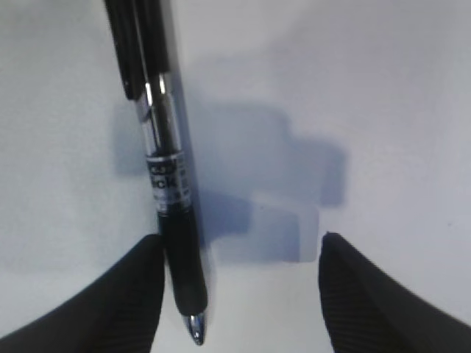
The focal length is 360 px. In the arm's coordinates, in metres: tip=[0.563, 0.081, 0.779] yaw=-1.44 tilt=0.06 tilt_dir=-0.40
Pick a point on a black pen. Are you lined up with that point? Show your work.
Black pen: at (171, 191)
Where the gripper would land: (241, 248)
Error right in the picture ~ -0.022 m
Error up in the picture ~ 0.026 m
Picture right, in the arm's axes = (cos(yaw), sin(yaw)) = (cos(-1.44), sin(-1.44)) = (0.130, -0.991)
Picture up, in the arm's axes = (-sin(yaw), cos(yaw)) = (0.991, 0.130)
Move = error right * picture right + error up * picture up = -0.022 * (0.130, -0.991) + 0.026 * (0.991, 0.130) = (0.023, 0.025) m
New position = tip + move = (0.563, 0.081) + (0.023, 0.025) = (0.586, 0.106) m
Distance to move = sqrt(0.023**2 + 0.025**2) = 0.034 m
Lined up (within 0.02 m)? 0.034 >= 0.02, so no
